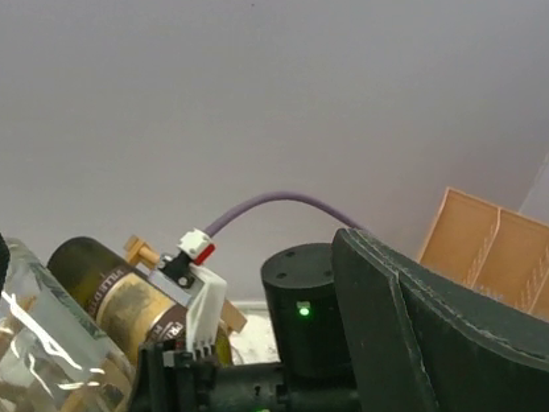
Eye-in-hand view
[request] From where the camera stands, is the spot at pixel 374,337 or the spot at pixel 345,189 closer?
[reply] the spot at pixel 374,337
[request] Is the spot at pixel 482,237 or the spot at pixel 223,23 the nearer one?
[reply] the spot at pixel 223,23
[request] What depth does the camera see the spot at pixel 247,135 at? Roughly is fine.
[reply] 85 cm
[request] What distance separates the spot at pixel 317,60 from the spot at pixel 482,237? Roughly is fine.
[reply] 39 cm
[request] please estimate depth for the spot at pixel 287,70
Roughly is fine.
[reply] 82 cm
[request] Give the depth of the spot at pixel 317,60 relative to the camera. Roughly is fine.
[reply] 82 cm
